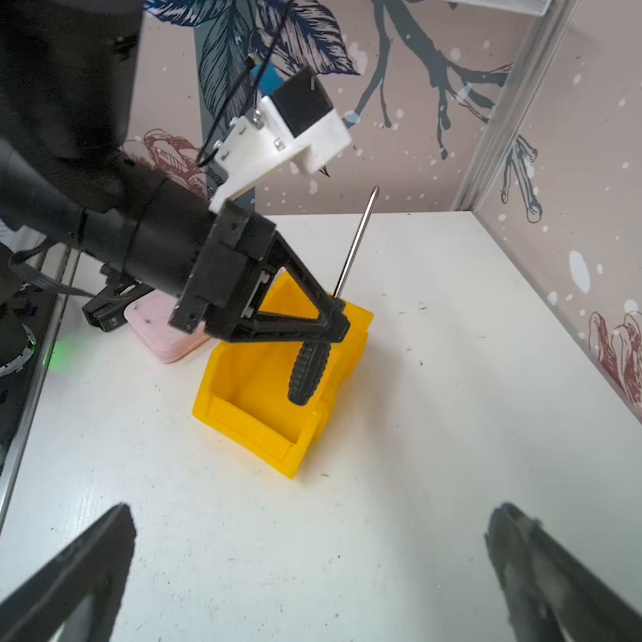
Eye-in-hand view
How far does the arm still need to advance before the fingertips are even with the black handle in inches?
Still 5.7 in.

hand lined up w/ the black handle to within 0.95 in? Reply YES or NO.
NO.

